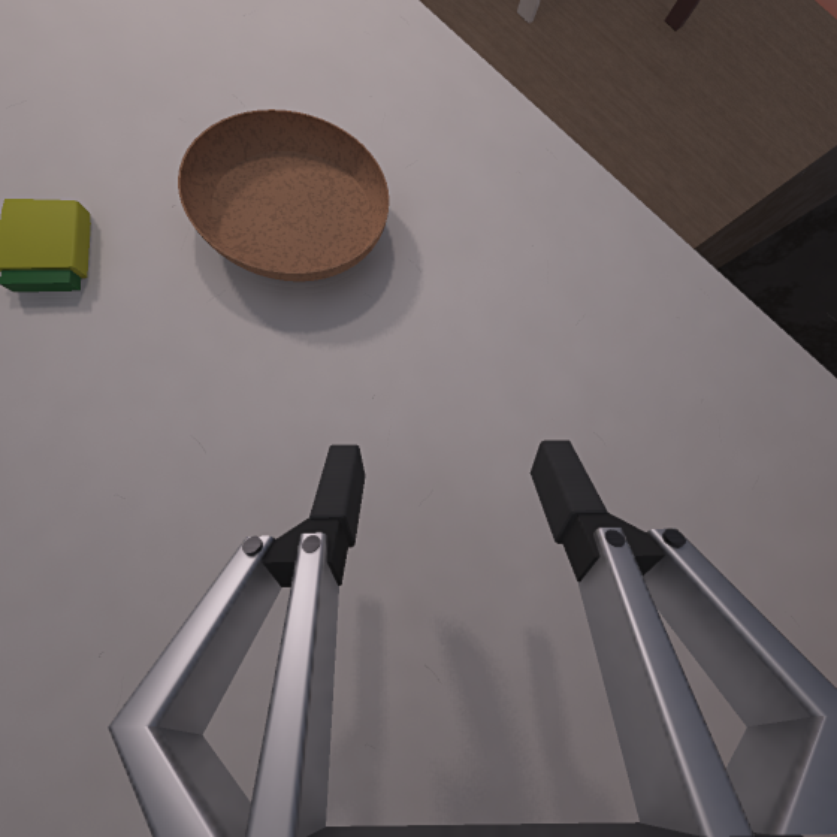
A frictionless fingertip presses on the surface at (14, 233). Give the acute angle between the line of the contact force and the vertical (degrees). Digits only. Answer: 0
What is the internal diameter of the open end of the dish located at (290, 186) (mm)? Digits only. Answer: 106
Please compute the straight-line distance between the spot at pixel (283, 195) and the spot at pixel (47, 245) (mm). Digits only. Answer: 116
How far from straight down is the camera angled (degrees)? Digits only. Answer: 16
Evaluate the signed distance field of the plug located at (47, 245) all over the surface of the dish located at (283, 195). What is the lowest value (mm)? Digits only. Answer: 52
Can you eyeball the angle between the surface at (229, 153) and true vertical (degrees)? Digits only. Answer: 39
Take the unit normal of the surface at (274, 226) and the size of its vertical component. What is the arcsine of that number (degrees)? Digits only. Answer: 90
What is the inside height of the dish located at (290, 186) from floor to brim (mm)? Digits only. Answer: 16
